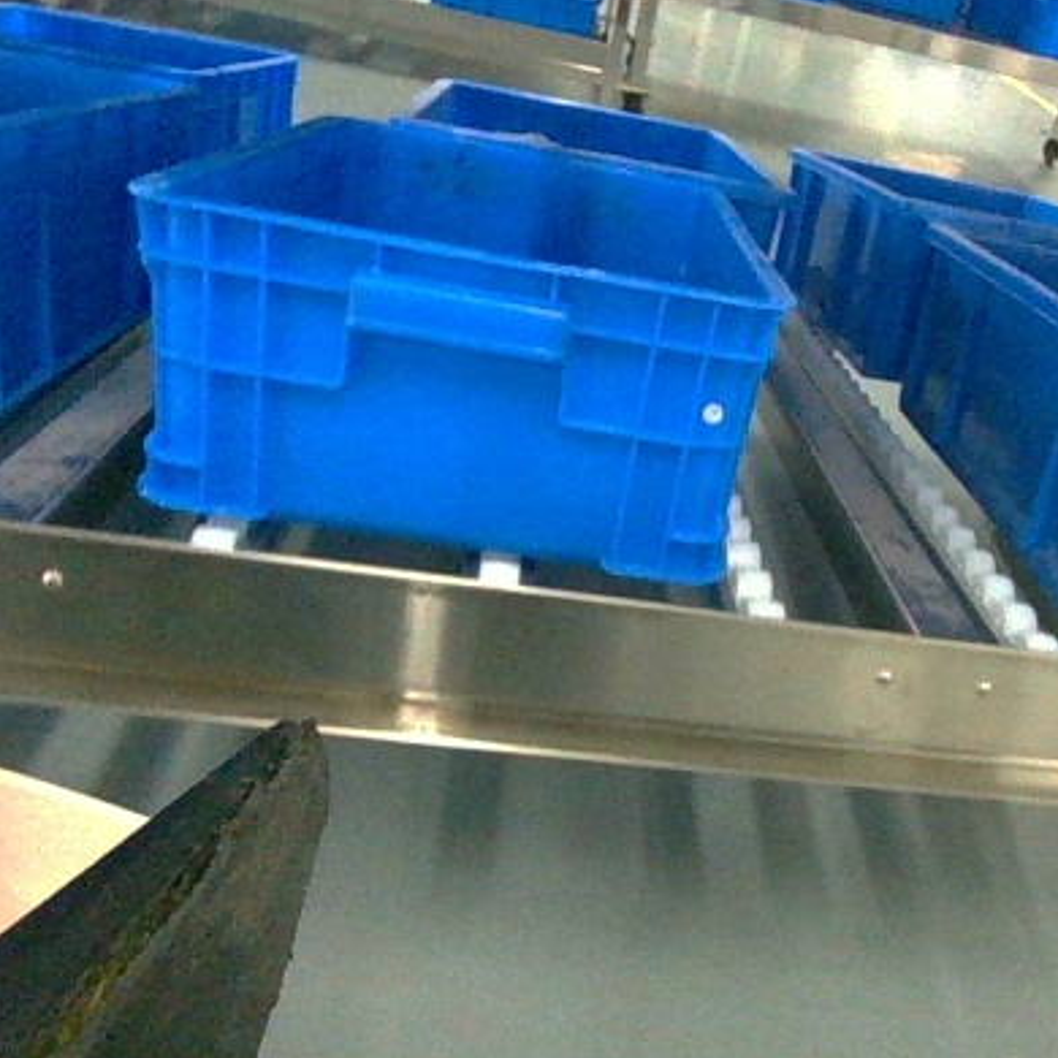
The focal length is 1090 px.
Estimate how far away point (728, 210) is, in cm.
81.9
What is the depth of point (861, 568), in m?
0.670
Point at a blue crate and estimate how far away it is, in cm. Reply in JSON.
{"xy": [489, 343], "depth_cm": 51.6}
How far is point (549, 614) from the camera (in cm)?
52.8
